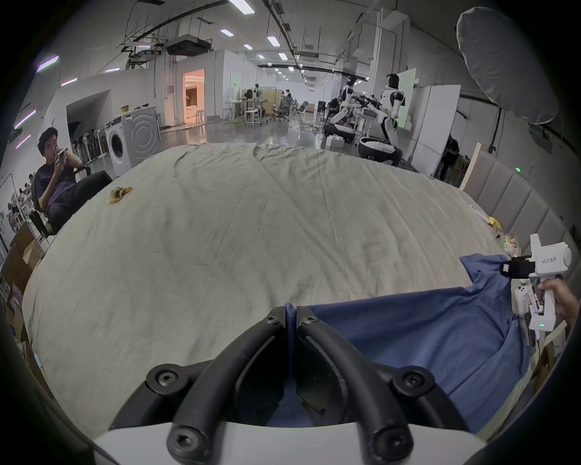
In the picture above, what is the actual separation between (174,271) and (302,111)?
7.075 m

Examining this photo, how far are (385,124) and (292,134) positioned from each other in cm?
219.7

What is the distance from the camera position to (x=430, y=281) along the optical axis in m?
0.250

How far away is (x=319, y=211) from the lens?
37.5 centimetres

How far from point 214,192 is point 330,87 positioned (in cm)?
715.5

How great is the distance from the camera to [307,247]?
0.289m

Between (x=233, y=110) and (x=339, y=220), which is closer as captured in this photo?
(x=339, y=220)

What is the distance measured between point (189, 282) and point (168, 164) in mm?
615

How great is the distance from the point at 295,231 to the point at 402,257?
21.7 centimetres

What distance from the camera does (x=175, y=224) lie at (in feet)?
0.988

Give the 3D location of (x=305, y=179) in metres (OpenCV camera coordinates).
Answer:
(0.045, -0.162, 0.497)

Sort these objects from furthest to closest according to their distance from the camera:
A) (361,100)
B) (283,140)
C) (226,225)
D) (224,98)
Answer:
(224,98)
(283,140)
(361,100)
(226,225)

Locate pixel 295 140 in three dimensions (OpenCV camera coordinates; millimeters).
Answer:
(89, -1881, 3189)

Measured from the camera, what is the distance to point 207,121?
5030 millimetres

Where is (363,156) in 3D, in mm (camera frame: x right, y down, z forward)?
(1198, -1259, 2492)

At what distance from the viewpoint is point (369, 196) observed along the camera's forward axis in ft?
1.503

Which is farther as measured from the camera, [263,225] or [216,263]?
[263,225]

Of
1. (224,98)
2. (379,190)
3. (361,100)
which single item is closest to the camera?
(379,190)

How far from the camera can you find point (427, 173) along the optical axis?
2.167m

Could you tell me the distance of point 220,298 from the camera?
205mm

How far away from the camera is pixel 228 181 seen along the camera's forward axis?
44.7 centimetres

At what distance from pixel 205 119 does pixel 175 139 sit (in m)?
2.218

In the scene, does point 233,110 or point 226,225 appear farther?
point 233,110
